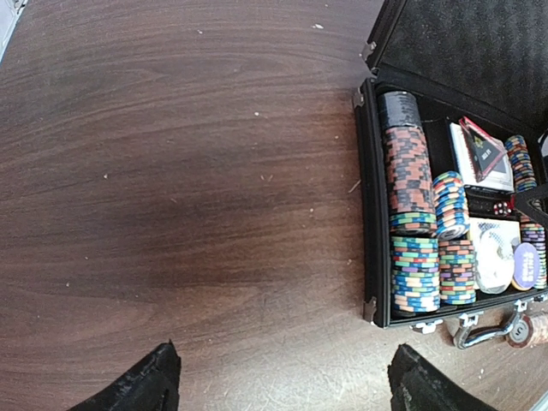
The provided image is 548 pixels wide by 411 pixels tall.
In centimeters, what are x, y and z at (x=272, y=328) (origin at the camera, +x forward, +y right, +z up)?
(19.5, -0.6, -8.2)

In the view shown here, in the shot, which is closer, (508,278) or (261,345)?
(261,345)

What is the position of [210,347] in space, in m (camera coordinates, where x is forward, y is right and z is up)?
(0.183, -0.050, -0.093)

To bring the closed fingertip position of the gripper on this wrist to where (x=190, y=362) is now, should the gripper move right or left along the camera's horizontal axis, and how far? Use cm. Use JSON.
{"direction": "left", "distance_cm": 6.5}

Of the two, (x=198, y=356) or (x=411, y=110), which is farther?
(x=411, y=110)

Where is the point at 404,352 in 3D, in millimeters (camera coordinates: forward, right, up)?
(83, 41, -46)

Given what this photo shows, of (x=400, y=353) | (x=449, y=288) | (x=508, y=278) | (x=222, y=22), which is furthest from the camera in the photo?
(x=222, y=22)

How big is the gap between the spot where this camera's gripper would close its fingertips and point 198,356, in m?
0.115

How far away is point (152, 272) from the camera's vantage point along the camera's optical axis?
18.5 centimetres

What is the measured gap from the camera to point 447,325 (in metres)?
0.227

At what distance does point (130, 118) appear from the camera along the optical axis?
7.98 inches

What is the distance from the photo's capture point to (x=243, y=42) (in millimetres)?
241

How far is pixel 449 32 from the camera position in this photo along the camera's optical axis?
0.191 m

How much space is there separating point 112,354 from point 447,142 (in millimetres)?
342

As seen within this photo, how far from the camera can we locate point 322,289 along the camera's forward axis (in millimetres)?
209

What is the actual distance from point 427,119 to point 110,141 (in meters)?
0.292

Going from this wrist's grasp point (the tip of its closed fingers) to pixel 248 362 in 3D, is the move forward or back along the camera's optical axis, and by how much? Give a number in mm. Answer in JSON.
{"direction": "forward", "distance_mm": 93}

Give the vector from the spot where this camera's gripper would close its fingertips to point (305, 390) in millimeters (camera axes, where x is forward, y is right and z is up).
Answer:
(96, 17, -80)

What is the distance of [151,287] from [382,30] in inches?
10.50

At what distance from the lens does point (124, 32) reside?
0.217 meters

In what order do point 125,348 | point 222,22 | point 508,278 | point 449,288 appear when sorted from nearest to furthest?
1. point 125,348
2. point 449,288
3. point 508,278
4. point 222,22

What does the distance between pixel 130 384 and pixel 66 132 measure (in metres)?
0.218

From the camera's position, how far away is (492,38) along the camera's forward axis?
0.191m

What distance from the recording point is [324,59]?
25.7 cm

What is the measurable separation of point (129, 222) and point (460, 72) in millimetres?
325

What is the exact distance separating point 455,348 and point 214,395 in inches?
8.80

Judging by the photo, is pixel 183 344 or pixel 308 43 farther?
pixel 308 43
